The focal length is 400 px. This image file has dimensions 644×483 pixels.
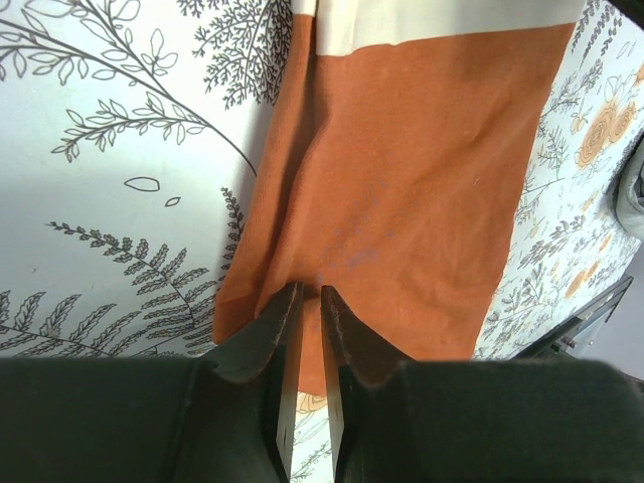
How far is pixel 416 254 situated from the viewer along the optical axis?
0.602 ft

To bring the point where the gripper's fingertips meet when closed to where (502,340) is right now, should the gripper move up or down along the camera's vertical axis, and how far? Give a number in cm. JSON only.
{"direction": "down", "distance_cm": 6.9}

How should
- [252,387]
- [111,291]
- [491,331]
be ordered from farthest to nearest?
[491,331] → [111,291] → [252,387]

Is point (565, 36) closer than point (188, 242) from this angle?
No

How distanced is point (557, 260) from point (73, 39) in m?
0.38

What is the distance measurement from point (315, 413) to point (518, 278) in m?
0.20

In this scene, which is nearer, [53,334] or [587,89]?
[53,334]

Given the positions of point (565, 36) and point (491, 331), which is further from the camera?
point (491, 331)

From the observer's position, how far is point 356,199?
0.471 feet

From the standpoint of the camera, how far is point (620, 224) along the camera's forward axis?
1.407ft

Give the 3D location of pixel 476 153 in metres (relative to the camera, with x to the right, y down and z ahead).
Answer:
(0.072, -0.041, 0.174)

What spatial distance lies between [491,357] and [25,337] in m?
0.36

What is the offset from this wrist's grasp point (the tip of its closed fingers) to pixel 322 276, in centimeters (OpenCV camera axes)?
(0.5, -0.6, 0.3)

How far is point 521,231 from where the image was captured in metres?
0.27

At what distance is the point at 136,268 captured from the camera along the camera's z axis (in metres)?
0.11

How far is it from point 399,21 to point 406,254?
0.09 m

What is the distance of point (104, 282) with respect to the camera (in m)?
0.10

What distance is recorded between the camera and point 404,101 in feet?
0.45

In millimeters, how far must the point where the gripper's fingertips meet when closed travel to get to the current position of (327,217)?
30

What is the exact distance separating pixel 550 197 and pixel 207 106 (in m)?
0.26

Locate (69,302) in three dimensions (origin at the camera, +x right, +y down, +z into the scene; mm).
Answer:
(-64, 15, 102)

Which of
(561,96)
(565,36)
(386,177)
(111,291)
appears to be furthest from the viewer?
(561,96)

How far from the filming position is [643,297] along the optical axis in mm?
627

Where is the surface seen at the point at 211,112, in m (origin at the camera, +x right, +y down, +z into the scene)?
(-0.026, -0.034, 0.102)

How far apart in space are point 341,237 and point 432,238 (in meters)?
0.06

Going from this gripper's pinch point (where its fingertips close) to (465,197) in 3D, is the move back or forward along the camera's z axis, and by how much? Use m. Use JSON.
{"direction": "forward", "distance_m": 0.041}

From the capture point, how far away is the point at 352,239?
0.15 metres
